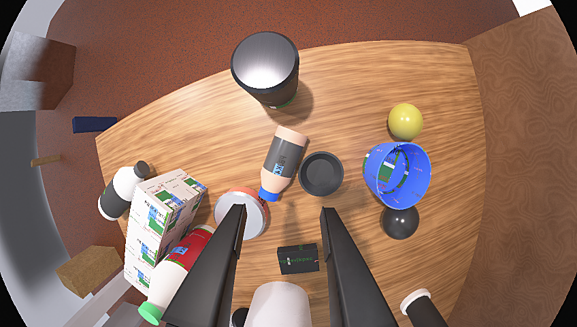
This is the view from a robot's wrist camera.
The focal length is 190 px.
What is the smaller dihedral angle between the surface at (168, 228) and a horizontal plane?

90 degrees

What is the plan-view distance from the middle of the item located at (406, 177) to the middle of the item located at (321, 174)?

11.1 centimeters

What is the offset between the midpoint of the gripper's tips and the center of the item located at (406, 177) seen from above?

15.7 centimeters

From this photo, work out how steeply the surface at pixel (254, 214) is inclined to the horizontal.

0 degrees

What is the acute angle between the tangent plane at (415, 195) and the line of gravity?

3 degrees

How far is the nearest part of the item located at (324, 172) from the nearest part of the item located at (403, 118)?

9.2 centimeters

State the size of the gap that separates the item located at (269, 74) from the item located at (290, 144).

2.6 centimeters

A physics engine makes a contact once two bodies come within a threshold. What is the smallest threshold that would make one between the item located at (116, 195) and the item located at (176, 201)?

4.3 centimeters

